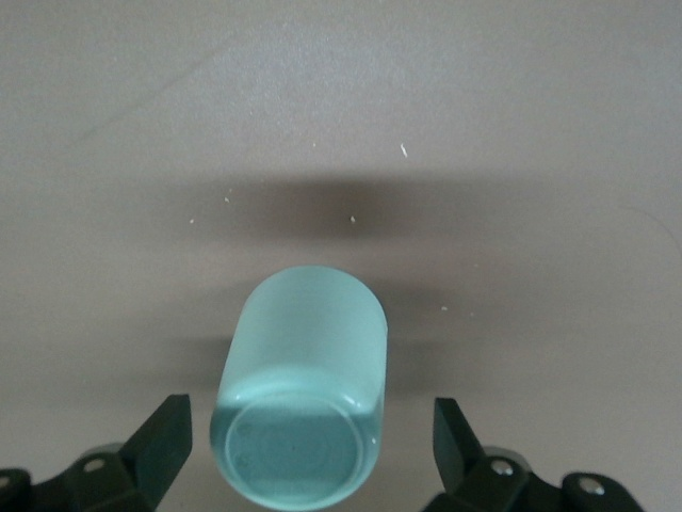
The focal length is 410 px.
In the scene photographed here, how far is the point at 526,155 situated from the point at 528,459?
16.8cm

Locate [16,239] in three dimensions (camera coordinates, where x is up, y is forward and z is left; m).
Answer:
(0.009, 0.197, 0.158)

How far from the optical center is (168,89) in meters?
0.179

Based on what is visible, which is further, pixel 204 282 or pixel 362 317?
pixel 204 282

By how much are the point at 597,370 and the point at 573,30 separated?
0.545ft

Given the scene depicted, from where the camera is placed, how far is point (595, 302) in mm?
206

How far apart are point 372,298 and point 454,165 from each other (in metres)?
0.073

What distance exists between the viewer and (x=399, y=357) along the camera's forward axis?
0.703ft

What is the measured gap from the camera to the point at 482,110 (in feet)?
0.595

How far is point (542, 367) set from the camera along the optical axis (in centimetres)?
21.6

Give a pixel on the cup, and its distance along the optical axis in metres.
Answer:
[303,373], 0.128 metres

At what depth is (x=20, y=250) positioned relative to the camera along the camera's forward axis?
19.8cm

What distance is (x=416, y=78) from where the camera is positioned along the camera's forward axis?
0.178m

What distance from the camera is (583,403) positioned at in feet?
0.728

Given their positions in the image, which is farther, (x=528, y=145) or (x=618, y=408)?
(x=618, y=408)

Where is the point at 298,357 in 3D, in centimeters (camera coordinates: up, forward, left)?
(-3.3, 13.6, 1.5)

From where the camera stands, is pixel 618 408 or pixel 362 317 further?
pixel 618 408

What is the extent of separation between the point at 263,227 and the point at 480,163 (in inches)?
4.11
